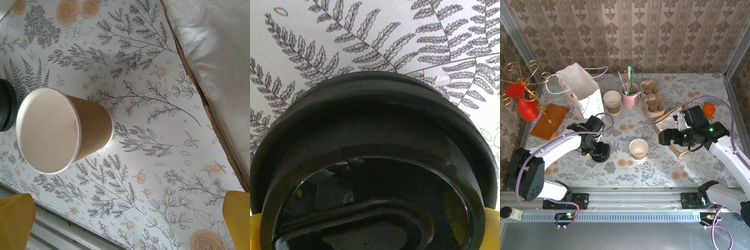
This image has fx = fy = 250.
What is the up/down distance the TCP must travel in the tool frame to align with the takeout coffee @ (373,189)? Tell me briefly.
Around 2.4 centimetres up, I think.
